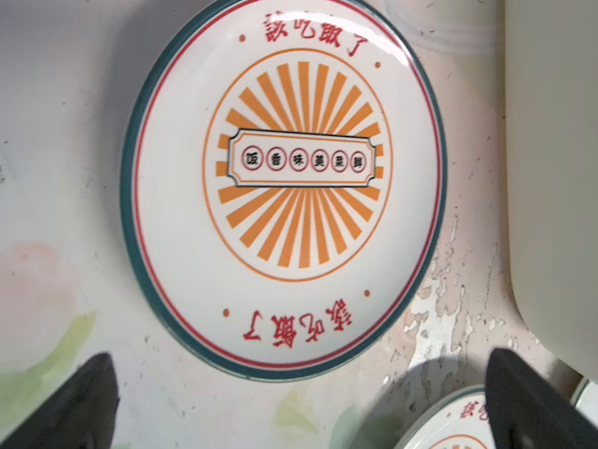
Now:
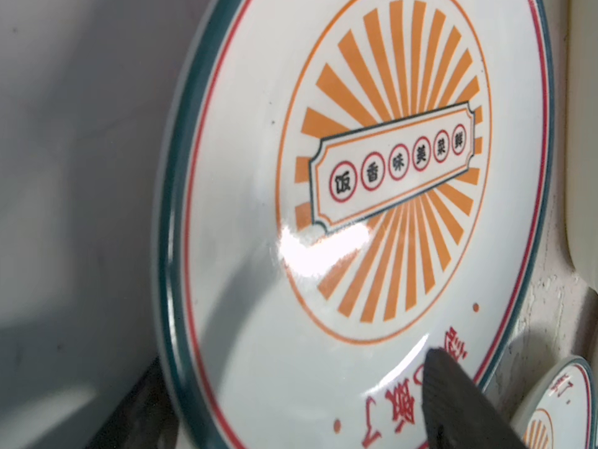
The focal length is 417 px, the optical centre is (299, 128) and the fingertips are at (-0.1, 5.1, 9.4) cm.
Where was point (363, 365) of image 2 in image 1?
[254, 286]
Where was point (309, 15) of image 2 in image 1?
[235, 59]
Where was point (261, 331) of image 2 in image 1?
[178, 220]
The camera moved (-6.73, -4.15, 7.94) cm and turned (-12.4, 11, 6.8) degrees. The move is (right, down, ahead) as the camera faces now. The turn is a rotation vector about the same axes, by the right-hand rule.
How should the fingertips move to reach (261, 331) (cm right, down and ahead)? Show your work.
Same point in image 1: (178, 220)
Lens distortion: small
With the camera's turn undone = (178, 220) rotated by (12.4, -11, -6.8) degrees = (97, 151)
Shift in y = 151 - 331 = -180 px
Pixels from centre = 151 - 128 = 23 px
Depth = (focal length * move down - pixels from centre * move ahead) / shift = (417 * (-4.15) - 23 * 7.94) / (-180) = (-1730.55 - 182.62) / (-180) = -1913.17 / (-180) = 10.6 cm
Right of the camera: about -1.0 cm
Down from the camera: about 4.8 cm
From the fingertips = (right, down, depth) - fingertips = (-1.0, 4.8, 10.6) - (-0.1, 5.1, 9.4) = (-0.9, -0.3, 1.2) cm
Would the fingertips close on that exact spot? maybe
